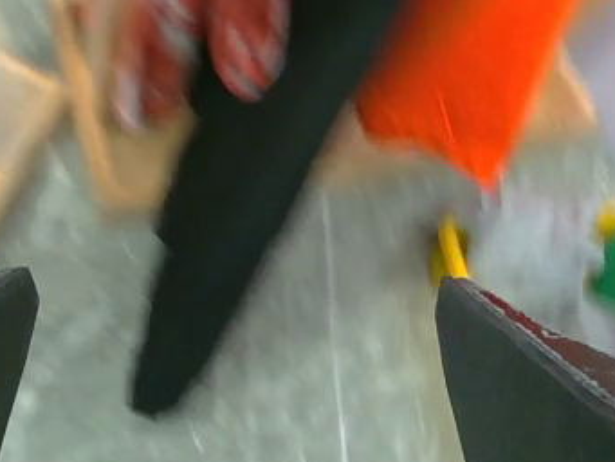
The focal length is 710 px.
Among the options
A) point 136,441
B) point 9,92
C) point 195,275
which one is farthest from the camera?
point 136,441

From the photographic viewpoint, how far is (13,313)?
0.441 ft

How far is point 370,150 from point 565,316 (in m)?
0.23

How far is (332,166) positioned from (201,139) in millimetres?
155

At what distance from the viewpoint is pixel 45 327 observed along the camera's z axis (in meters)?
0.55

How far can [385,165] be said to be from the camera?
0.70m

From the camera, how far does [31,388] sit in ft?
1.73

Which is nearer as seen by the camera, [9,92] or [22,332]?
[22,332]

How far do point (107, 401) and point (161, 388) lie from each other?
0.283 feet

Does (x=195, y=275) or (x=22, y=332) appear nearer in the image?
(x=22, y=332)

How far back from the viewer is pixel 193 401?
0.57 metres

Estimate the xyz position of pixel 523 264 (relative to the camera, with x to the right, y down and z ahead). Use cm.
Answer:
(19.2, 2.9, 64.2)

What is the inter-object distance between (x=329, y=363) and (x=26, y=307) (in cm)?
49.7

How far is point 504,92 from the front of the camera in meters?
0.42

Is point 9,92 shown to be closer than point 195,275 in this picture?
Yes

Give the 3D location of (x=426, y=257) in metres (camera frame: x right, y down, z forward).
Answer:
(0.117, 0.025, 0.708)

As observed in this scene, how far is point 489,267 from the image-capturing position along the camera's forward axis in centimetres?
64.4

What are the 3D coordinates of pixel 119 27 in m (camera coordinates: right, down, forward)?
(-0.135, -0.146, 0.494)

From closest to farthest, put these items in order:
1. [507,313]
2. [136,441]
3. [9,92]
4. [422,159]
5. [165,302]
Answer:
[507,313], [9,92], [165,302], [136,441], [422,159]

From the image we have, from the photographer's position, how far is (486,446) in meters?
0.12

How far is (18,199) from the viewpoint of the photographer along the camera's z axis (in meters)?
0.58

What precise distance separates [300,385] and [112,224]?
0.21 meters

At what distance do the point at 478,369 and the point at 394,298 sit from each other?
55.3 cm
